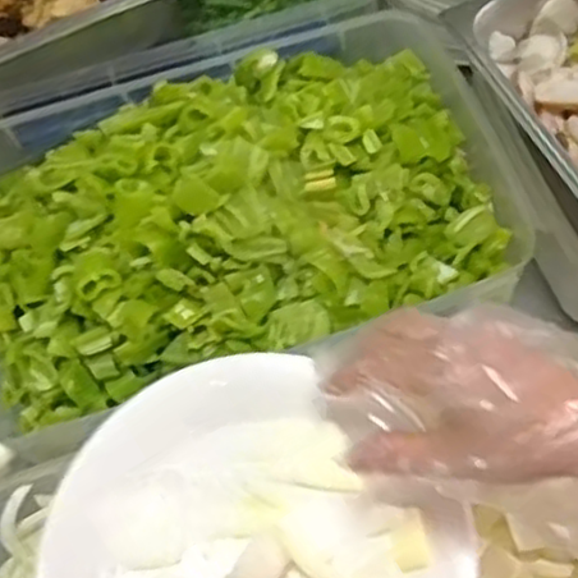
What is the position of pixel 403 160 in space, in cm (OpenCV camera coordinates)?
(9.6, -10.6, 72.0)

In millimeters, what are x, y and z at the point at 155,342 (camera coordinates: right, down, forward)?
(-97, 39, 679)

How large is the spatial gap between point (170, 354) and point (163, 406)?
140 millimetres

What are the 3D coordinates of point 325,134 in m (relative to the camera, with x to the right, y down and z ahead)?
(0.031, -0.123, 0.705)

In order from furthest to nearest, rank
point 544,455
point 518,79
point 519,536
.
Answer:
point 518,79 → point 519,536 → point 544,455

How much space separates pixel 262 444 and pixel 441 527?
0.382 ft

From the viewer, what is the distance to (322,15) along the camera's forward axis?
2.655 ft

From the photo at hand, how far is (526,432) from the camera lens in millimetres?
392

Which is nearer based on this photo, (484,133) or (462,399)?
(462,399)

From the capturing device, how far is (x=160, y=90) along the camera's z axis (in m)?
0.761

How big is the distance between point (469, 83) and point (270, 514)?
0.405m

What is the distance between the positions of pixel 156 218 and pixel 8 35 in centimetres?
26.3

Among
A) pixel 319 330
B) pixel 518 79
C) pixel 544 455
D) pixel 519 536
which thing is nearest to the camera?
pixel 544 455

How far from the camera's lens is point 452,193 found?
2.311ft

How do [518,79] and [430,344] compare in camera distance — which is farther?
[518,79]

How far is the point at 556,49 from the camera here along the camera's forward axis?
0.752 m

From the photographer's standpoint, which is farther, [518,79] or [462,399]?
[518,79]

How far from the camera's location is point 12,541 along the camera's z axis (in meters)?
0.631

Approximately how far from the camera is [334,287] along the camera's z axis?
0.668 m

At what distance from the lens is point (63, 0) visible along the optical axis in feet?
2.594

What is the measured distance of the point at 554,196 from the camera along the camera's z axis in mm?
673

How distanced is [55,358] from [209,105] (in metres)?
0.230

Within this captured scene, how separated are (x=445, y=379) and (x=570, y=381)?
5.8cm
